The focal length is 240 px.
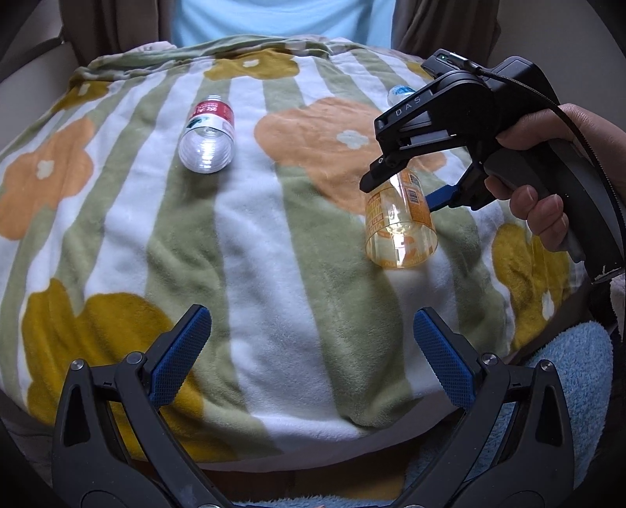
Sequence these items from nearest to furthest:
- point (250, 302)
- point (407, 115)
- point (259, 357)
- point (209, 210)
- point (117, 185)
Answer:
1. point (407, 115)
2. point (259, 357)
3. point (250, 302)
4. point (209, 210)
5. point (117, 185)

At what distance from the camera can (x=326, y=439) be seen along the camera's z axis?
0.137 meters

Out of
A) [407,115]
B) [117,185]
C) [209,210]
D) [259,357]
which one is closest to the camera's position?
[407,115]

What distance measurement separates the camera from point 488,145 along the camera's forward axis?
0.386 feet

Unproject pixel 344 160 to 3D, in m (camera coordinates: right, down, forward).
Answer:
(0.039, -0.099, 0.291)

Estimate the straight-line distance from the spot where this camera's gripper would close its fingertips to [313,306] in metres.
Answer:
0.051

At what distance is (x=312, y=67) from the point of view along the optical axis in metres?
0.494

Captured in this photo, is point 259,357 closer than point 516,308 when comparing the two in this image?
Yes

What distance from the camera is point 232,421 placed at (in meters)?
0.123

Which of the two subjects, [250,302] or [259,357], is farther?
[250,302]

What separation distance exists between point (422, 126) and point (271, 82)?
1.394ft

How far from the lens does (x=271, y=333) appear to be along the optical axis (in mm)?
166

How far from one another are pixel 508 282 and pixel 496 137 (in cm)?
19.0

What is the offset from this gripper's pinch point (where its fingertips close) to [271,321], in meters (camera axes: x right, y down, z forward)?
(-0.031, 0.027, 0.040)

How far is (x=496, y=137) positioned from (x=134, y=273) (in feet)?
0.962

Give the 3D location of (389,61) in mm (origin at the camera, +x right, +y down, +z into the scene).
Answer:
(221, -522, 538)

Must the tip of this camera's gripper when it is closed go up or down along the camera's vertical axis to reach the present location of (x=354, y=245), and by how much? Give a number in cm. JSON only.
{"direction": "up", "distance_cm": 2.9}

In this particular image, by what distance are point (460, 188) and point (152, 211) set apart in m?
0.309

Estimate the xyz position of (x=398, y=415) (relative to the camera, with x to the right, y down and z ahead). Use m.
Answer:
(0.071, 0.148, 0.153)

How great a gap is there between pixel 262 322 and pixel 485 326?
212 millimetres

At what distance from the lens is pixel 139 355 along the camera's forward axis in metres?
0.063

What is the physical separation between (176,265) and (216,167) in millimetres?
127

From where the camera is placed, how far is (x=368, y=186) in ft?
0.662

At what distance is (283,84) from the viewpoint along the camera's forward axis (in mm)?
425

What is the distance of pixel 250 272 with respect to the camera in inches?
7.45

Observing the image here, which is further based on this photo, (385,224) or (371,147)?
(371,147)

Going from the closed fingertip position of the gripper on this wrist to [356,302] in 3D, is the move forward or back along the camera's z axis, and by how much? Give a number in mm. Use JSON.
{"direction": "forward", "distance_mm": 55}
